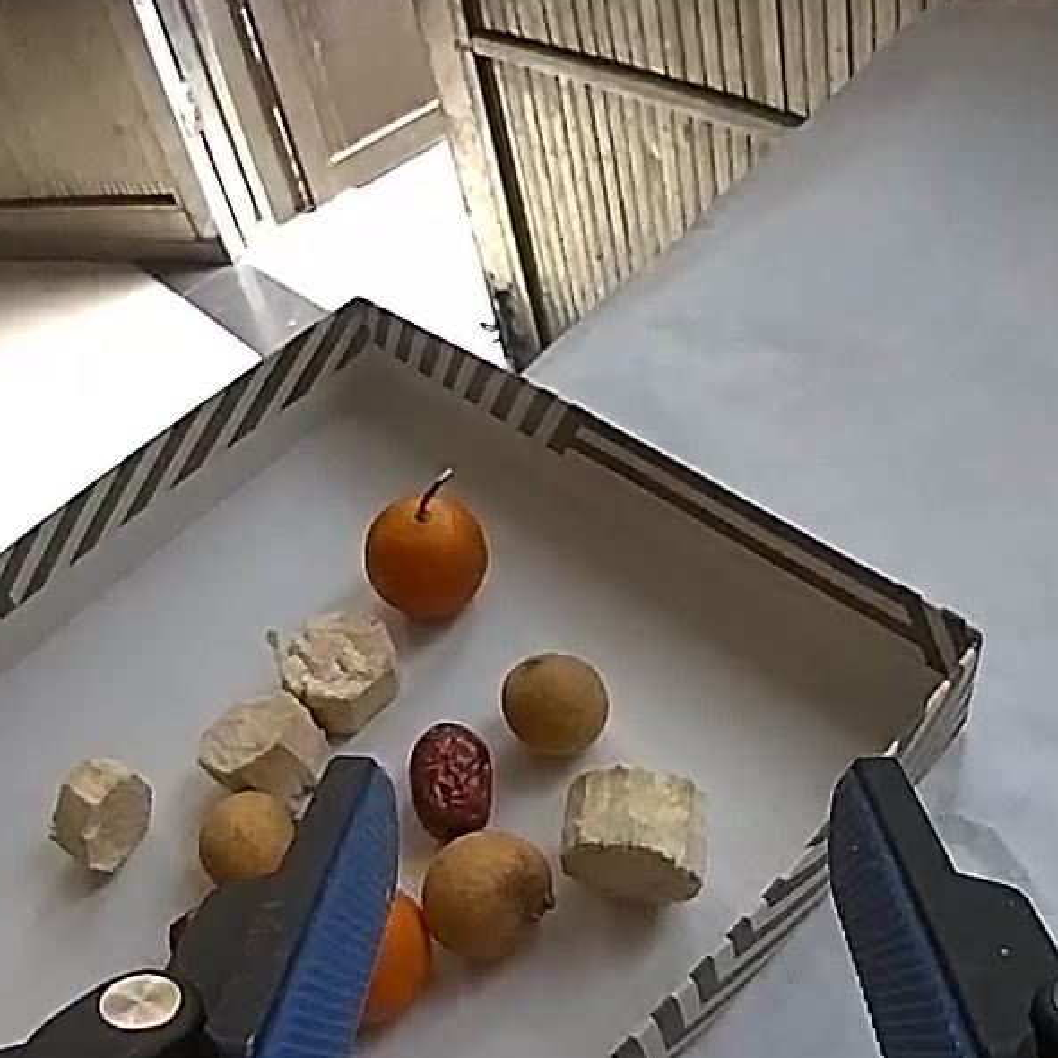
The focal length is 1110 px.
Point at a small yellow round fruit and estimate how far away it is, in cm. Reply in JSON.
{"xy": [551, 694], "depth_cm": 24.8}
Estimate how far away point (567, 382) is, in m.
0.357
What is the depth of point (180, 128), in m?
1.746
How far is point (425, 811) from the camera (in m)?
0.243
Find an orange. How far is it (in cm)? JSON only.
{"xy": [422, 549], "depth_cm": 27.6}
